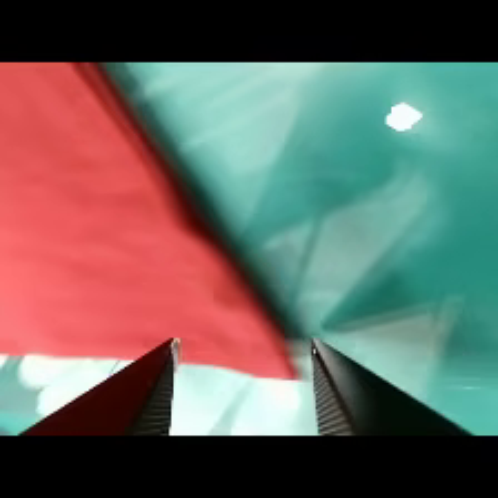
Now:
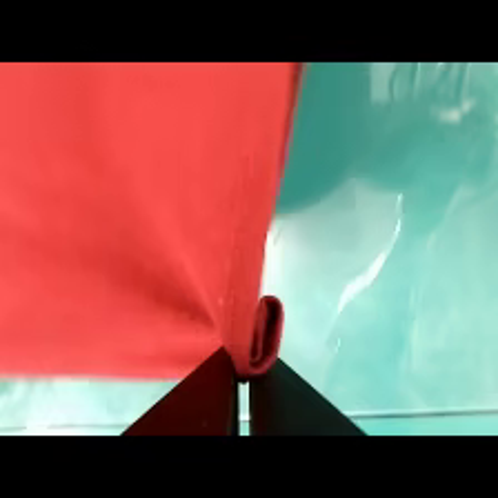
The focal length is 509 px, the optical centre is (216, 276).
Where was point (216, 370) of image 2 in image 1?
on the gripper
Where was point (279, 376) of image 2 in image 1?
on the gripper
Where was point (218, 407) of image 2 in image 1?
on the gripper
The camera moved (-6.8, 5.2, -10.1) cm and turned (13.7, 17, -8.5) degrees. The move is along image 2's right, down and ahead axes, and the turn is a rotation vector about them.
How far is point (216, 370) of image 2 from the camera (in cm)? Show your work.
Match in image 1: it moves with the camera, so can't triangulate
Estimated depth: about 13.7 cm
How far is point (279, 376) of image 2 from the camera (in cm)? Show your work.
Match in image 1: it moves with the camera, so can't triangulate
Estimated depth: about 13.1 cm
